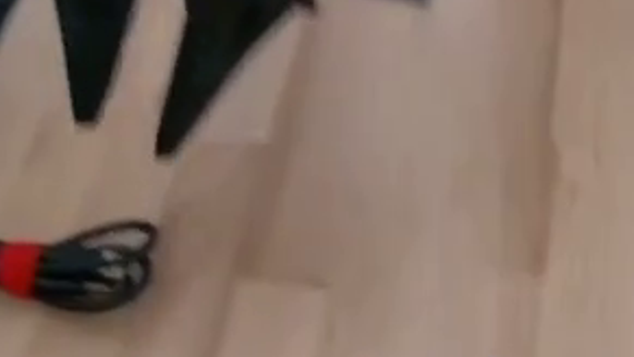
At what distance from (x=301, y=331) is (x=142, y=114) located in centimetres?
16.1

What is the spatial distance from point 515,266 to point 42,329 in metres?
0.22

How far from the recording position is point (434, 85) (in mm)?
381

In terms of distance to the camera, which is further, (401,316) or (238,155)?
(238,155)

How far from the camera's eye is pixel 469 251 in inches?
12.76

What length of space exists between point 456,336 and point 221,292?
4.21 inches

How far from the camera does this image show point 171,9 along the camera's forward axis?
43.6cm

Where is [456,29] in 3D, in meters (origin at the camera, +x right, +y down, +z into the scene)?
(0.073, -0.078, 0.401)

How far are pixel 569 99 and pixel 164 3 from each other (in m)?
0.24

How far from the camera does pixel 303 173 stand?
358mm

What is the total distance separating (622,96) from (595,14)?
0.183 feet

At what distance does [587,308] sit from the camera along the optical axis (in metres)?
0.30

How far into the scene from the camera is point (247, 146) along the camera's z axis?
1.219ft

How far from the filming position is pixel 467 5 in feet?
1.34

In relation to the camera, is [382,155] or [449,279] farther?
[382,155]

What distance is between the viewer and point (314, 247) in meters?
0.33

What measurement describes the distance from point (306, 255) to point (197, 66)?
115mm

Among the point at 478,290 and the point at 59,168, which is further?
the point at 59,168

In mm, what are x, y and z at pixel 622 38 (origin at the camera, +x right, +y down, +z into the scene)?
(153, -69, 386)

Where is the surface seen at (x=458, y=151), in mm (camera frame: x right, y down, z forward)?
(68, -12, 356)

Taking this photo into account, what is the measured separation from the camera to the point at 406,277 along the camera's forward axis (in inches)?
12.59
